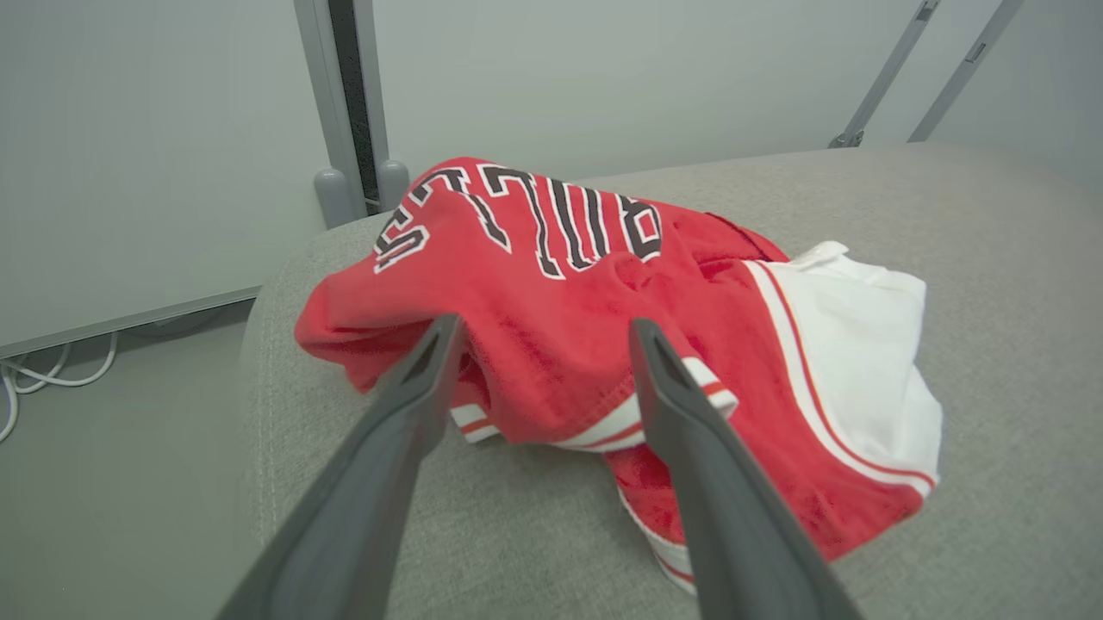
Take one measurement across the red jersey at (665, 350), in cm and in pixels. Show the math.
Actual size ≈ 22.3 cm
Edge pixels: (407, 193), (921, 507)
Size in the image = √((921 − 407)² + (507 − 193)²) = 602 px
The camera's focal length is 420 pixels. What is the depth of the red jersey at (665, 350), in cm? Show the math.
Depth = focal length × actual size / size in the image = 420 × 22.3 / 602 = 15.6 cm
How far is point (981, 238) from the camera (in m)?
0.337
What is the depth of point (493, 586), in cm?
14.1
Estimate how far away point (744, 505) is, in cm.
6.2
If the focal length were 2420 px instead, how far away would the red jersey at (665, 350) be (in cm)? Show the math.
Depth = focal length × actual size / size in the image = 2420 × 22.3 / 602 = 89.6 cm
